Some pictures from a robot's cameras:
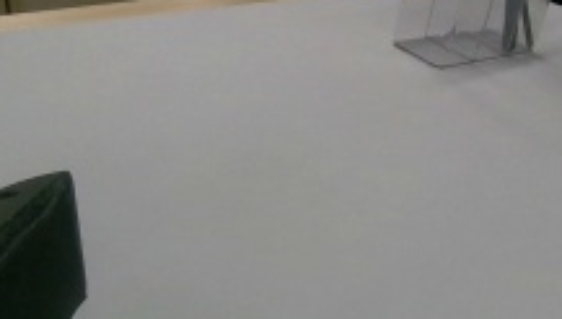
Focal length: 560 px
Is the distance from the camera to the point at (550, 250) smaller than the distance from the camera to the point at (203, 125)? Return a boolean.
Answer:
true
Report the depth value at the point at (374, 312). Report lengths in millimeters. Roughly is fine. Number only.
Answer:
224
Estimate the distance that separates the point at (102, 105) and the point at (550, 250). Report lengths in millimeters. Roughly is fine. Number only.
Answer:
261
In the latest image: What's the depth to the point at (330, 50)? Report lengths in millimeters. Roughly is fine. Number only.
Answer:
454
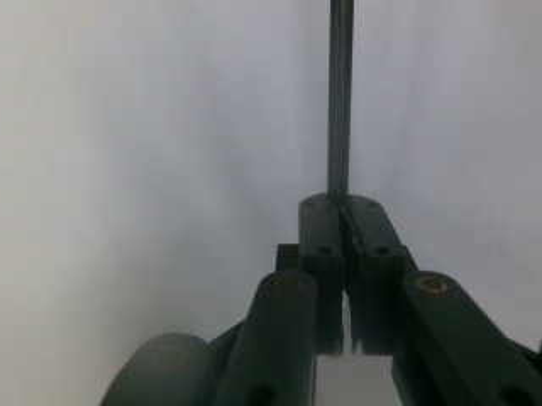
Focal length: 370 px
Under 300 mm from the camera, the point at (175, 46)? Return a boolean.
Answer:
true
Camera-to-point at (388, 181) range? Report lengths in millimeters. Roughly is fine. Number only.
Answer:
119
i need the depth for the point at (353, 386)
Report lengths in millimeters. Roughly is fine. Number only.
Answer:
125
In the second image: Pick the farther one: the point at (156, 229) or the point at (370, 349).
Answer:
point at (156, 229)
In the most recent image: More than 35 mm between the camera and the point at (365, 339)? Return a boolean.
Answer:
true
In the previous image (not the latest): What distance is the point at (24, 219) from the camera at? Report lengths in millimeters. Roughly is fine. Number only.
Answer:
76
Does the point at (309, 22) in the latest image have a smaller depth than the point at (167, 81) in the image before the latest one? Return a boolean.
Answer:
true
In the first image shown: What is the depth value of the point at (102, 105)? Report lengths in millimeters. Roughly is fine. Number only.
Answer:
342
